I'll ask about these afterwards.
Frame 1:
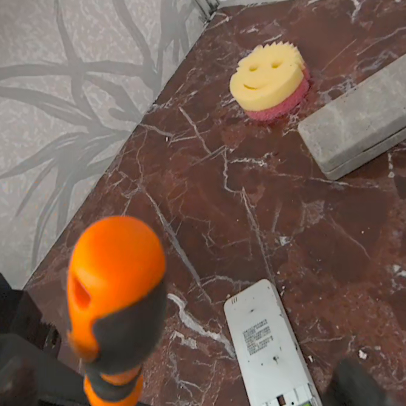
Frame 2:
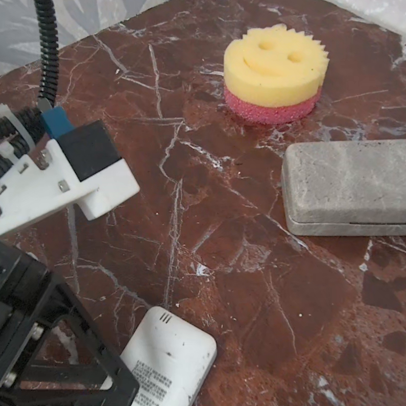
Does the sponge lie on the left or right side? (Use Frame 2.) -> right
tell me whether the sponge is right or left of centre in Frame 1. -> right
